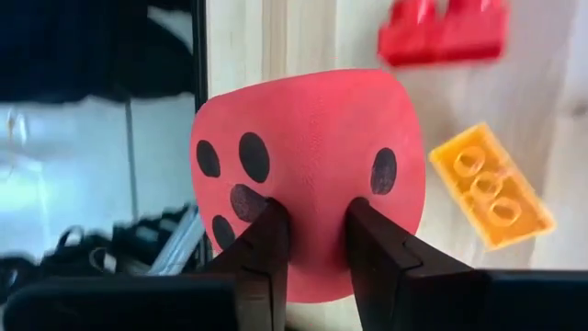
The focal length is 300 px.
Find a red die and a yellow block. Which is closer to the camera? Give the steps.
Red die: pixel (312, 175), depth ≈ 9.1 cm
Yellow block: pixel (491, 199), depth ≈ 16.3 cm
Compare the depths: 9.1 < 16.3
Answer: red die
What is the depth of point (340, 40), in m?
0.22
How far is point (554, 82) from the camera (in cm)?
15.7
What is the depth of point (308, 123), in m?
0.09
